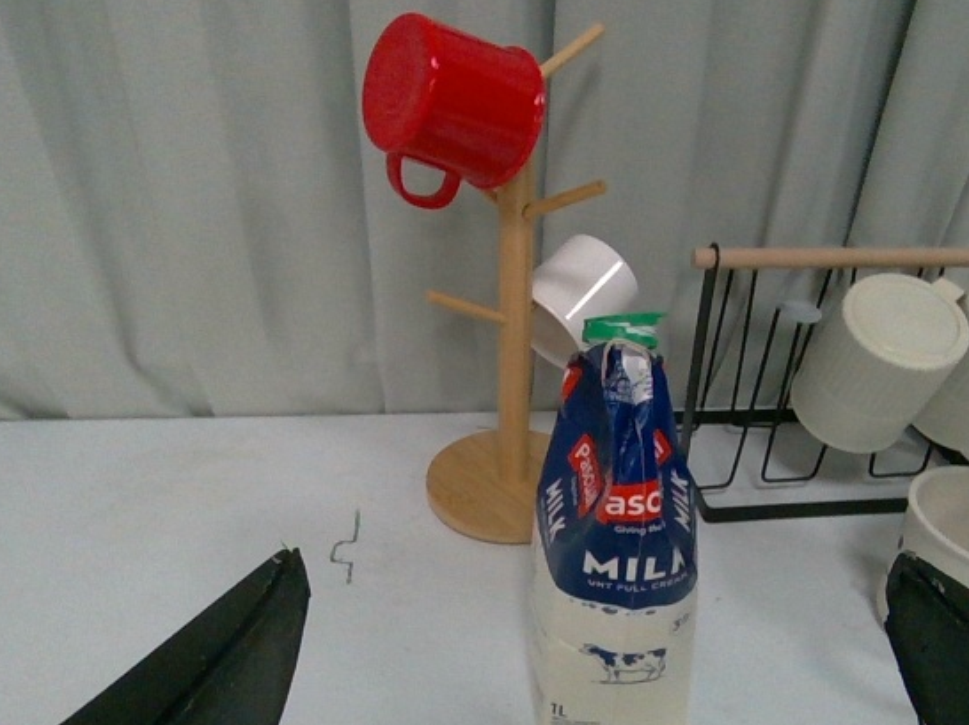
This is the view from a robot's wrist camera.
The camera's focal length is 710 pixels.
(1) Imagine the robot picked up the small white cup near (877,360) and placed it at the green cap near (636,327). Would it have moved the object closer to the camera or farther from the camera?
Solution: Closer
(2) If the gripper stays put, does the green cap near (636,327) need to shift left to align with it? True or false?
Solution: True
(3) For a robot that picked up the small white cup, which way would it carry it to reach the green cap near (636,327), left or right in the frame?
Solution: Left
